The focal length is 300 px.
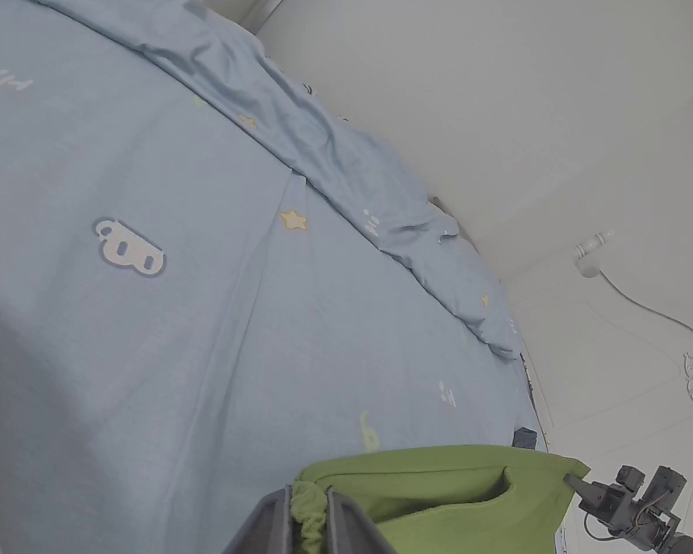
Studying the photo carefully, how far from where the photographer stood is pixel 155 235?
183mm

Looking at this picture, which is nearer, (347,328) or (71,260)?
(71,260)

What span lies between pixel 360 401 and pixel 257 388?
0.341 feet

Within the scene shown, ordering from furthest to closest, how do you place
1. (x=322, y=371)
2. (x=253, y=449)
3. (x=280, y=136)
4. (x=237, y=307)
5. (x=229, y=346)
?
(x=280, y=136) > (x=322, y=371) > (x=237, y=307) > (x=229, y=346) > (x=253, y=449)

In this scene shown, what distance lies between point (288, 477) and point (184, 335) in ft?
0.351

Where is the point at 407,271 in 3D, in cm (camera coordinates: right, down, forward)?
(10.5, -1.0, 52.9)

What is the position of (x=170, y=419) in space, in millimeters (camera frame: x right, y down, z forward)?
(-88, 69, 123)

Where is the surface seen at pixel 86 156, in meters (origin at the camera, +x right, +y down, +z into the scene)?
(-0.186, -0.100, 0.172)

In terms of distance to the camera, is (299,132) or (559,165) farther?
(559,165)

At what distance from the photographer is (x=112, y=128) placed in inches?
8.13

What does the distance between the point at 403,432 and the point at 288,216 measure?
254 millimetres

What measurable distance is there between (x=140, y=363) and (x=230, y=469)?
7.4 centimetres

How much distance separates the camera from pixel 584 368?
2.857 feet

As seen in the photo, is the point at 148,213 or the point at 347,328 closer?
the point at 148,213

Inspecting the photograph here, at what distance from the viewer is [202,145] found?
0.946 feet

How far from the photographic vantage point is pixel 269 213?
0.303 metres

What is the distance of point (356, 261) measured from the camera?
0.393 meters

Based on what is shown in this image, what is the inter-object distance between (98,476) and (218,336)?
0.349 feet

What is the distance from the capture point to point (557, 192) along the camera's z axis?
4.853ft

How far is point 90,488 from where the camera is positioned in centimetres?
7.7

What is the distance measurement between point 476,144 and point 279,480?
162.5 centimetres

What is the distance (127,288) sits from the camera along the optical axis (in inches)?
5.78

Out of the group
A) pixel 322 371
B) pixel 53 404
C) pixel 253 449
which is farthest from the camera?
pixel 322 371
